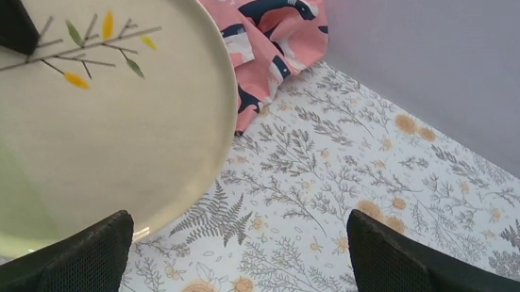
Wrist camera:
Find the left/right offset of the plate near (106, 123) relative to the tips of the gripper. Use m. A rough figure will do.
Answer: Left 0.08 metres.
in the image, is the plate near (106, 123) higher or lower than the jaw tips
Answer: Higher.
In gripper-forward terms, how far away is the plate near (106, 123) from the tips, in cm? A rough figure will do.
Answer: 9 centimetres.
